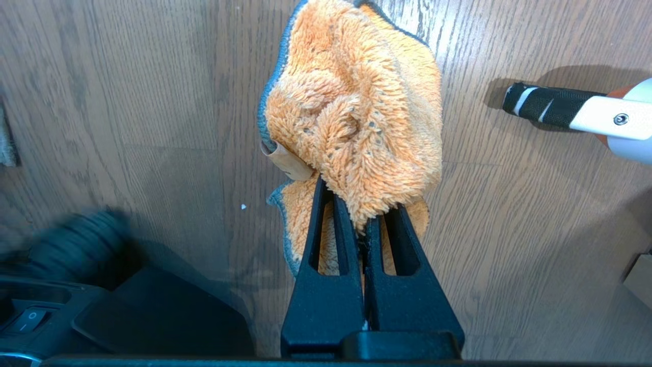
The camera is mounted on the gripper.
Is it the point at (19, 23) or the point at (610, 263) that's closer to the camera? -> the point at (19, 23)
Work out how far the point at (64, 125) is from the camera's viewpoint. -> approx. 42.3 centimeters
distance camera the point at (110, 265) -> approx. 45.1 centimeters
